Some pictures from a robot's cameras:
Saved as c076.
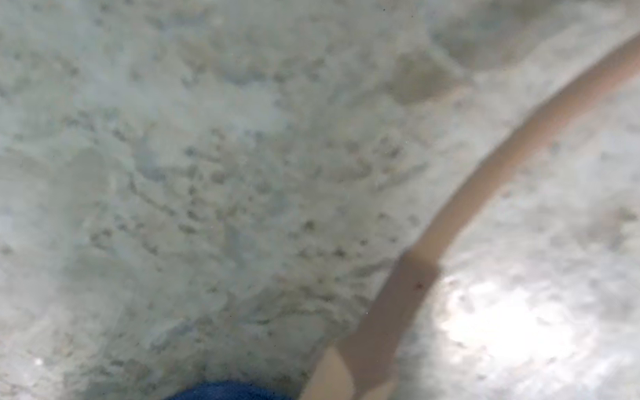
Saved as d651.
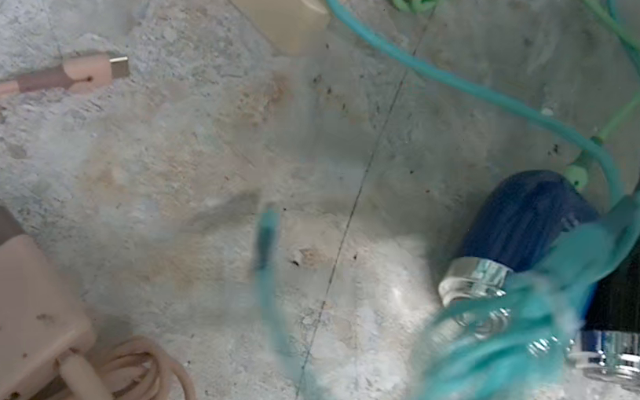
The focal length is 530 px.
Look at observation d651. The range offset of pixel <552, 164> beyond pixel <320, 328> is 2.7 inches.
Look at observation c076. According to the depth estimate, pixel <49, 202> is 2.9 inches from the camera.
